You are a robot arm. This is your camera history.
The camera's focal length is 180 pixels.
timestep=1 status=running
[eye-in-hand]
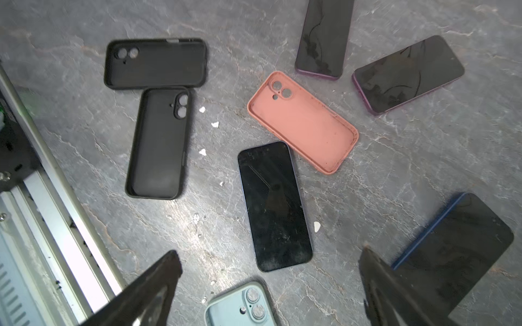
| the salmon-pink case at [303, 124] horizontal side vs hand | right |
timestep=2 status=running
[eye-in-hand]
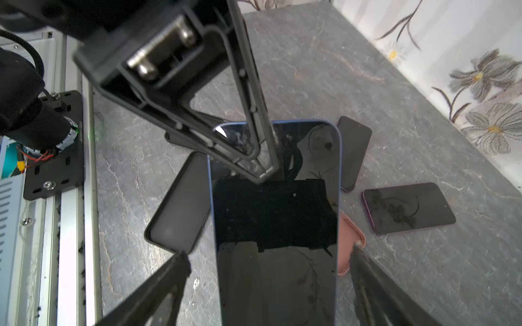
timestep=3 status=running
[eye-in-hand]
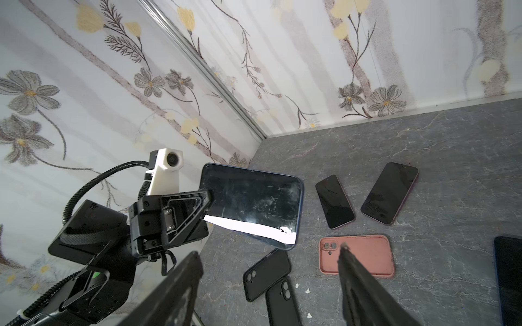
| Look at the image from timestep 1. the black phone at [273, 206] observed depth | 0.24 meters |
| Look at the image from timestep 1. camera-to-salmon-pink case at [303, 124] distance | 0.26 meters |
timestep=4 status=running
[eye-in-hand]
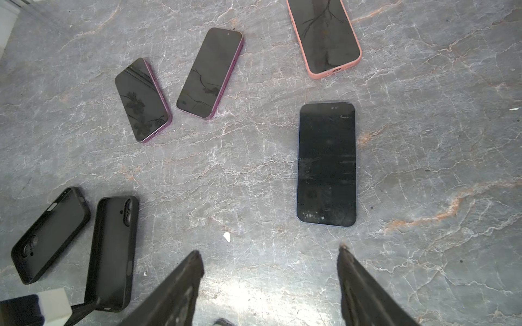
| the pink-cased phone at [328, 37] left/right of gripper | right |
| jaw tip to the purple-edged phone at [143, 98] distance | 0.35 meters |
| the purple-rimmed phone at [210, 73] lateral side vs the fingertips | left |
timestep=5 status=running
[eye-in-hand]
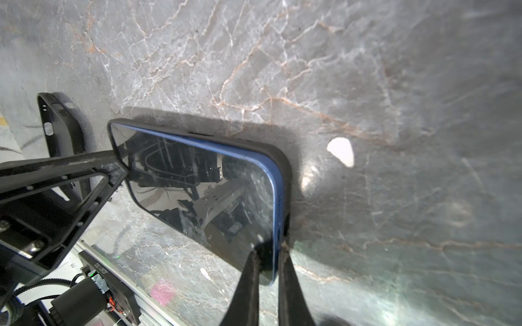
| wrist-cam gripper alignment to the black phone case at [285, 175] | right by 0.01 meters; up by 0.04 meters |
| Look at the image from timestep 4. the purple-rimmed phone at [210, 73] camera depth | 0.30 meters |
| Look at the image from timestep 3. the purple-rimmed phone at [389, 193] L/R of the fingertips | right |
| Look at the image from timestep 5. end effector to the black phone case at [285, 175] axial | 0.01 meters |
